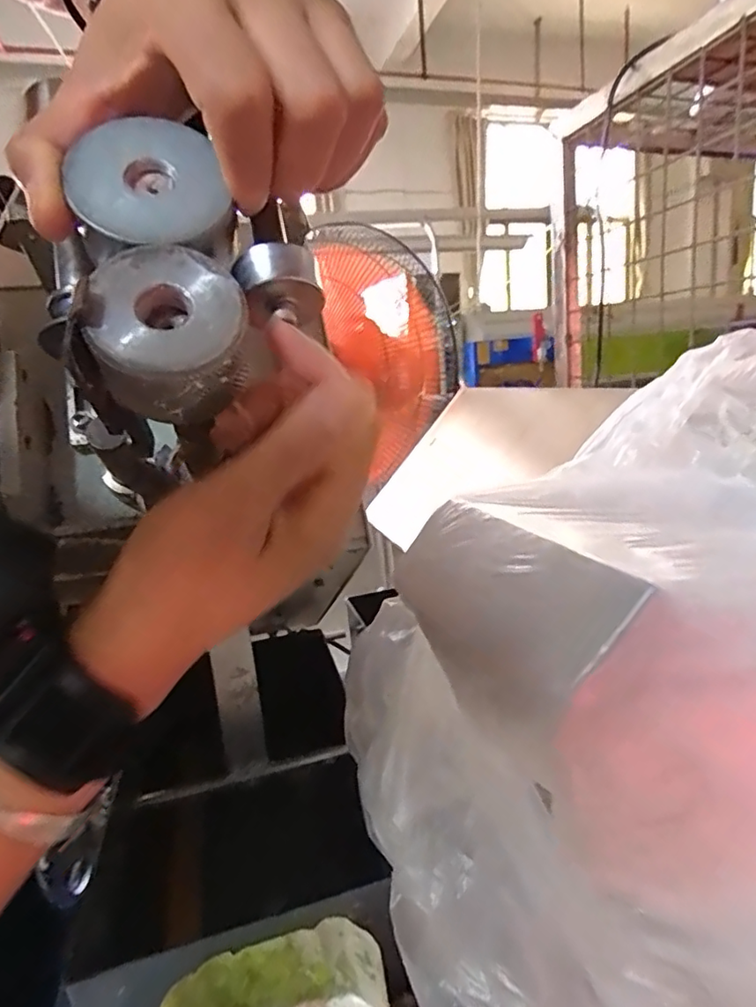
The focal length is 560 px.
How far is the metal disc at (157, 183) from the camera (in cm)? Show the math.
Endpoints: (62, 184), (226, 185)
Actual size ≈ 5.3 cm
Size in the image = √((226 - 62)² + (185 - 184)²) = 164 px
Distance = focal length × actual size / size in the image = 560 × 5.3 / 164 = 18.1 cm
